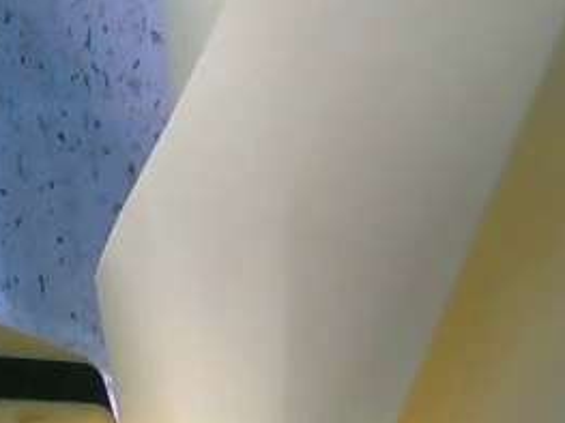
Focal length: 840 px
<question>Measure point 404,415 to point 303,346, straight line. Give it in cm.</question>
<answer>1.5 centimetres</answer>
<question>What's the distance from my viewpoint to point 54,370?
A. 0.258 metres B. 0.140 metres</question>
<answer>B</answer>
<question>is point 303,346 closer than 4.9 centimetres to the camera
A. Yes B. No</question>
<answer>B</answer>
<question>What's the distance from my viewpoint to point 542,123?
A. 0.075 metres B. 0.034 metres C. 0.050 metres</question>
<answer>A</answer>
